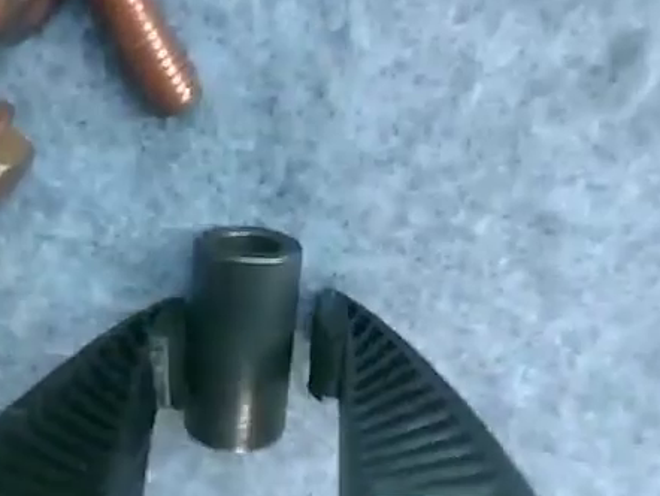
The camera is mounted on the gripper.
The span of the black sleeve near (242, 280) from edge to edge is 2 cm.
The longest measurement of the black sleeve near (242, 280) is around 4 cm.
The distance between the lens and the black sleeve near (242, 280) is 10 cm.
